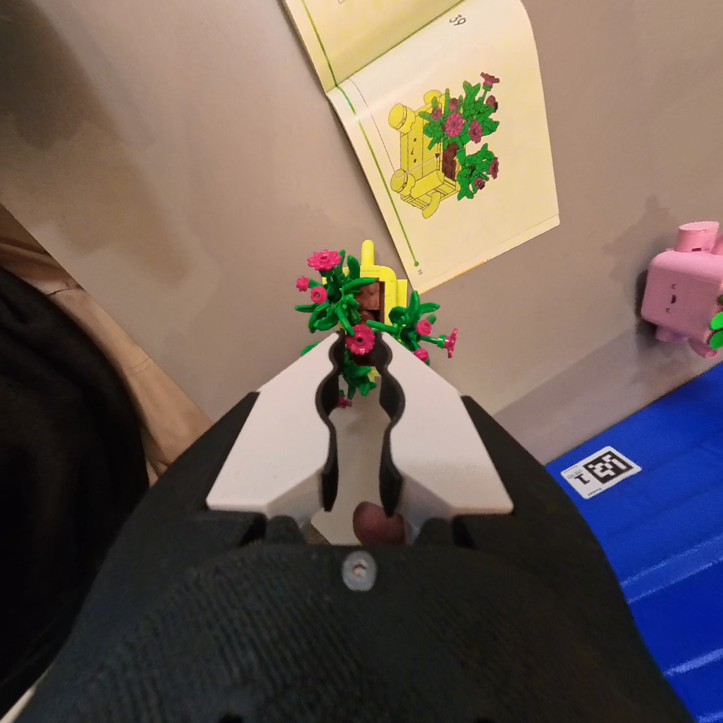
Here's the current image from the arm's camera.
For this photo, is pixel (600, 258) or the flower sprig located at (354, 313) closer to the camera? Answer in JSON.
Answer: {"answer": "flower sprig located at (354, 313)"}
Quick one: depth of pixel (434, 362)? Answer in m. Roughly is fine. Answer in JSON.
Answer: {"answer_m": 0.23}
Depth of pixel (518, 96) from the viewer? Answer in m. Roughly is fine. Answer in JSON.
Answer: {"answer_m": 0.16}
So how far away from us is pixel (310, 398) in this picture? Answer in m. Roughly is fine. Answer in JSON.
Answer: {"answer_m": 0.09}
